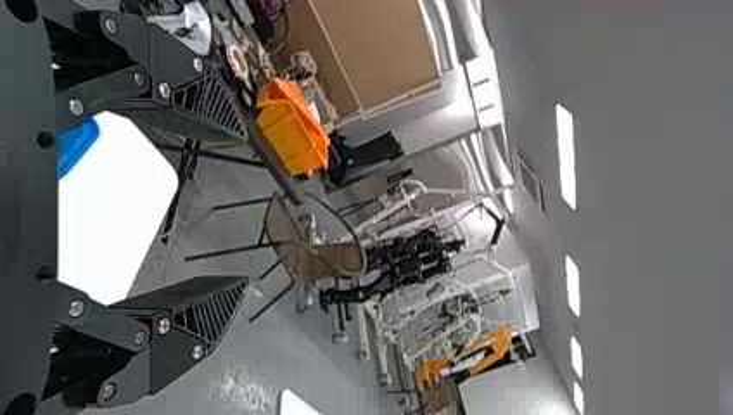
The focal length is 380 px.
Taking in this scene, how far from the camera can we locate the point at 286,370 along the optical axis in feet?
7.899

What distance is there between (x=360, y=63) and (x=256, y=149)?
2.485 meters

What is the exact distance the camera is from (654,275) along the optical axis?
315.2 centimetres

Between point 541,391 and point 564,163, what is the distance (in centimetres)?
677.8

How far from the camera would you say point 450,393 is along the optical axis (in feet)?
13.423

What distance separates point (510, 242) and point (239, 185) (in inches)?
201.55

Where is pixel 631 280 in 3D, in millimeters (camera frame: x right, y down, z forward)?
(2486, 721, 3568)

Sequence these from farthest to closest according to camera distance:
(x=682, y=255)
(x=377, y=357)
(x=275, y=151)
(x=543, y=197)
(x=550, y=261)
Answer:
(x=550, y=261) > (x=543, y=197) > (x=377, y=357) > (x=682, y=255) > (x=275, y=151)

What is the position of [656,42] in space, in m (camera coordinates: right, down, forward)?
(1.690, -0.975, 2.218)

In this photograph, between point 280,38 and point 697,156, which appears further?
point 280,38

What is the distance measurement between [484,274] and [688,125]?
4412mm

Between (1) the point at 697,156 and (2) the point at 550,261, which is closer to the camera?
(1) the point at 697,156

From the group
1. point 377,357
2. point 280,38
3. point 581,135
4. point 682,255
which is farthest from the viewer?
point 377,357

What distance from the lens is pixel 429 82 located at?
3.787 metres

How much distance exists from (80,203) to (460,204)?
16.099 ft

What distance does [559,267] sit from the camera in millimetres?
5567

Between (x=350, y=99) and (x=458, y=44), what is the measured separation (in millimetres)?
1466

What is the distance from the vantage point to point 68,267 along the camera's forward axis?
1.598 feet

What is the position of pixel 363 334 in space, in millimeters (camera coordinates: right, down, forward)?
(-87, 1330, 3870)

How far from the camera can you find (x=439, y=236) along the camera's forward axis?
3170 millimetres

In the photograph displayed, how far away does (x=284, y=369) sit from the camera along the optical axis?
238.4 centimetres

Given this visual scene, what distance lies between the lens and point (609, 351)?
491.2 cm

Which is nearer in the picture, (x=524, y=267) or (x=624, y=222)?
(x=624, y=222)
